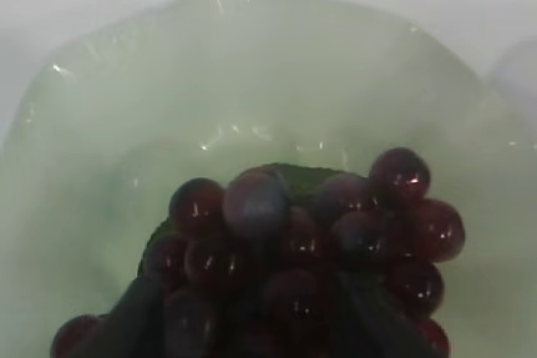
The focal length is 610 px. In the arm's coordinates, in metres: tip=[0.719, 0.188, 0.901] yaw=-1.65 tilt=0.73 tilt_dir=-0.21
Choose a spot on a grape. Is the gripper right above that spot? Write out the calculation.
Grape: pixel (191, 318)
Going straight down, the gripper lands at: (230, 339)
Error right in the image ~ -0.010 m
Error up in the image ~ 0.005 m
Image right, in the arm's axes = (cos(yaw), sin(yaw)) = (cos(-1.65), sin(-1.65)) = (-0.079, -0.997)
Image up, in the arm's axes = (-sin(yaw), cos(yaw)) = (0.997, -0.079)
Move = error right * image right + error up * image up = -0.010 * (-0.079, -0.997) + 0.005 * (0.997, -0.079) = (0.006, 0.010) m
New position = tip + move = (0.719, 0.188) + (0.006, 0.010) = (0.725, 0.198) m
Length of the move = sqrt(0.006**2 + 0.010**2) = 0.012 m
Lined up (within 0.02 m)? 0.012 < 0.02, so yes
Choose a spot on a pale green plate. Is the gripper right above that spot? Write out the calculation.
Pale green plate: pixel (223, 81)
Going straight down, the gripper lands at: (230, 339)
Error right in the image ~ 0.002 m
Error up in the image ~ 0.112 m
Image right, in the arm's axes = (cos(yaw), sin(yaw)) = (cos(-1.65), sin(-1.65)) = (-0.079, -0.997)
Image up, in the arm's axes = (-sin(yaw), cos(yaw)) = (0.997, -0.079)
Move = error right * image right + error up * image up = 0.002 * (-0.079, -0.997) + 0.112 * (0.997, -0.079) = (0.112, -0.011) m
New position = tip + move = (0.719, 0.188) + (0.112, -0.011) = (0.831, 0.177) m
Length of the move = sqrt(0.112**2 + (-0.011)**2) = 0.113 m
Lined up (within 0.02 m)? 0.113 >= 0.02, so no
